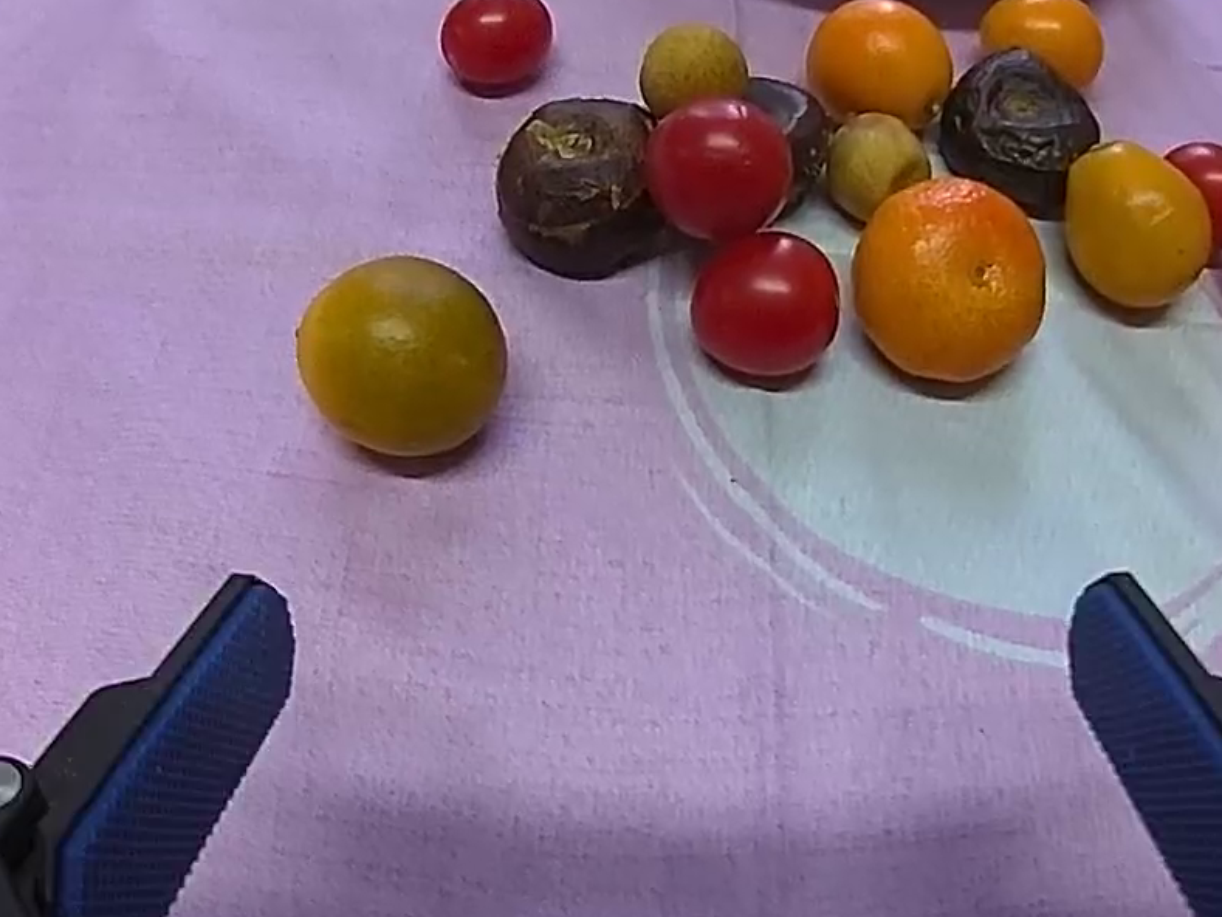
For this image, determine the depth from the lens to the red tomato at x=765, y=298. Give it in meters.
0.188 meters

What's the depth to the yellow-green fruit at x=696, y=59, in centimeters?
20.5 centimeters

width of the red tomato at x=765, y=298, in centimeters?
3.0 centimeters

